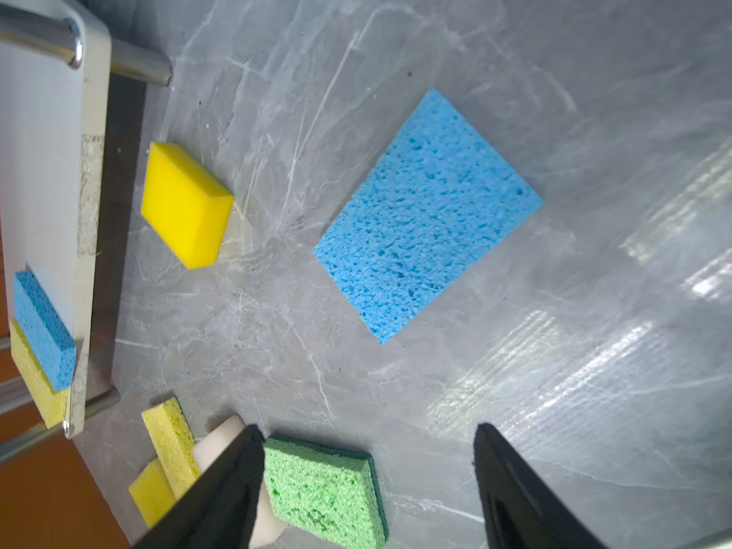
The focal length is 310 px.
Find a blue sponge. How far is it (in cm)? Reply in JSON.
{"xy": [441, 197], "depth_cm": 16.7}
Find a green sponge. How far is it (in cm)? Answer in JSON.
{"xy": [321, 482], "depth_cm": 25.1}
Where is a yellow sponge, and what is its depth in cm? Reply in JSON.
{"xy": [188, 203], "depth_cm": 25.5}
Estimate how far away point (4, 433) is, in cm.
65.8
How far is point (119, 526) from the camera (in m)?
0.632
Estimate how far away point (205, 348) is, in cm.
33.3
